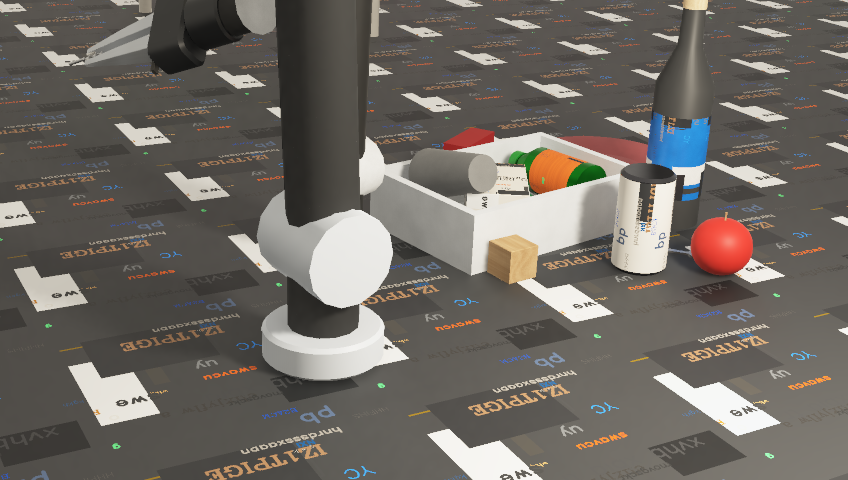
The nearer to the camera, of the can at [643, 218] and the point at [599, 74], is the can at [643, 218].
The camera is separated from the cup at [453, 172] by 1.46 m.
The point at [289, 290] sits 1.17 m from the camera.
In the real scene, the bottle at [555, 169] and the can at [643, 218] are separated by 0.19 m, point to point.
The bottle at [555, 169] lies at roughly 1.56 m from the camera.
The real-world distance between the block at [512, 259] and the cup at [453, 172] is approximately 0.15 m.
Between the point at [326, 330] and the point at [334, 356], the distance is 0.03 m.
